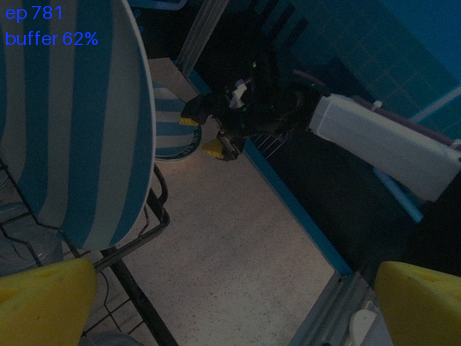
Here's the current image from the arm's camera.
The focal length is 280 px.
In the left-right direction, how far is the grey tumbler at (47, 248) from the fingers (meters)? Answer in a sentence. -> The left-right offset of the grey tumbler at (47, 248) with respect to the end effector is 0.173 meters to the left.
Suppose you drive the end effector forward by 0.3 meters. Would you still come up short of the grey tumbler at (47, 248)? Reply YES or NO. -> NO
